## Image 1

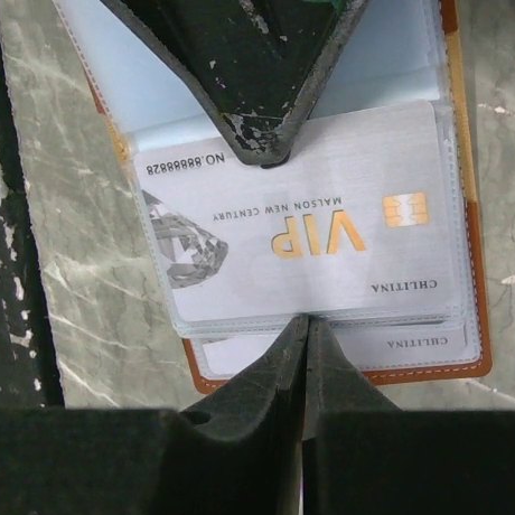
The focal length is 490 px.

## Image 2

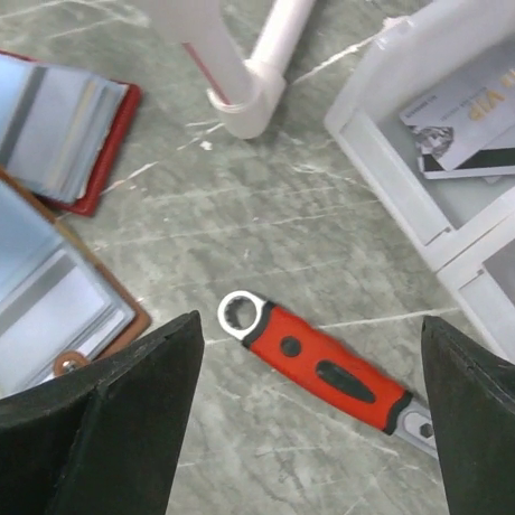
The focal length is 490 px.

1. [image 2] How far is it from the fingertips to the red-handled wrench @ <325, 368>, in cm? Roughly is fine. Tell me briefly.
16 centimetres away.
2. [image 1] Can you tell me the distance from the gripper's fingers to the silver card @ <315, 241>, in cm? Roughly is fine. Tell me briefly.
Around 3 centimetres to the silver card @ <315, 241>.
